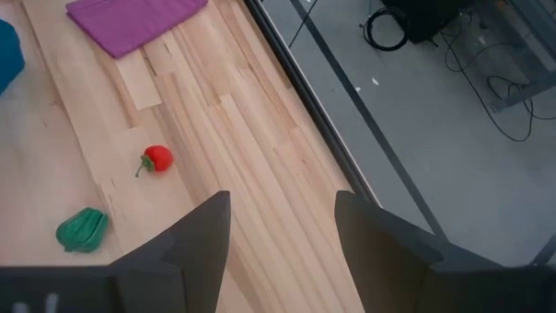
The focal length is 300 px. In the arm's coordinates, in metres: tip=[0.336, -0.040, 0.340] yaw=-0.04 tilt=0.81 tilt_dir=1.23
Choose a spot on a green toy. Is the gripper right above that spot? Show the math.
Green toy: pixel (82, 230)
Spot straight below the gripper: (190, 255)
Error right in the image ≈ -0.136 m
Error up in the image ≈ 0.022 m
Image right, in the arm's axes = (cos(yaw), sin(yaw)) = (cos(-0.04), sin(-0.04)) = (0.999, -0.040)
Image up, in the arm's axes = (-sin(yaw), cos(yaw)) = (0.040, 0.999)
Move = error right × image right + error up × image up = -0.136 × (0.999, -0.040) + 0.022 × (0.040, 0.999) = (-0.135, 0.027) m
New position = tip + move = (0.336, -0.040) + (-0.135, 0.027) = (0.201, -0.013) m
Length of the move = √((-0.135)² + 0.027²) = 0.138 m
Lined up (within 0.02 m)? 0.138 ≥ 0.02, so no
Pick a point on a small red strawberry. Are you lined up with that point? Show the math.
Small red strawberry: pixel (156, 157)
Spot straight below the gripper: (190, 255)
Error right in the image ≈ -0.064 m
Error up in the image ≈ 0.129 m
Image right, in the arm's axes = (cos(yaw), sin(yaw)) = (cos(-0.04), sin(-0.04)) = (0.999, -0.040)
Image up, in the arm's axes = (-sin(yaw), cos(yaw)) = (0.040, 0.999)
Move = error right × image right + error up × image up = -0.064 × (0.999, -0.040) + 0.129 × (0.040, 0.999) = (-0.059, 0.131) m
New position = tip + move = (0.336, -0.040) + (-0.059, 0.131) = (0.277, 0.091) m
Length of the move = √((-0.059)² + 0.131²) = 0.144 m
Lined up (within 0.02 m)? 0.144 ≥ 0.02, so no
